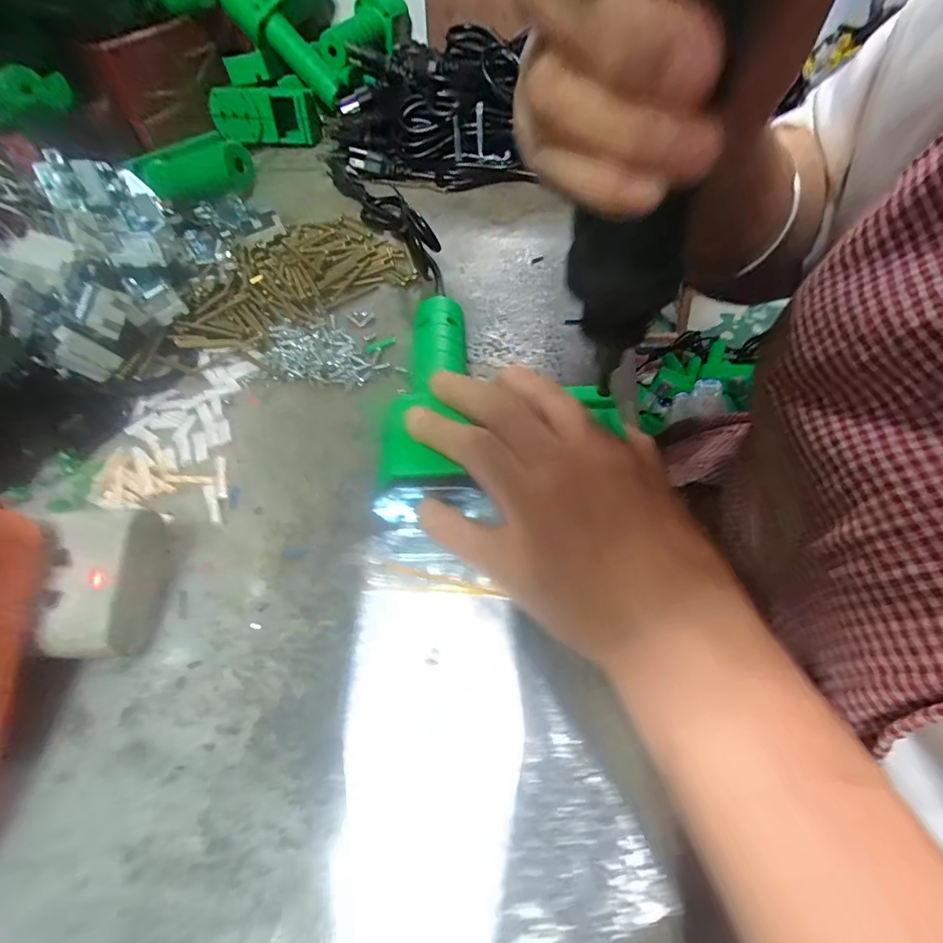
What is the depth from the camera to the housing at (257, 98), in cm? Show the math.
Opposite edges: (208, 102), (315, 102)
Real size parallel to the image plane ≈ 13.5 cm
Apparent size = 315 − 208 = 107 px
Focal length ≈ 440 px
Distance from the camera = focal length × real size ÷ apparent size = 440 × 13.5 ÷ 107 = 55.5 cm
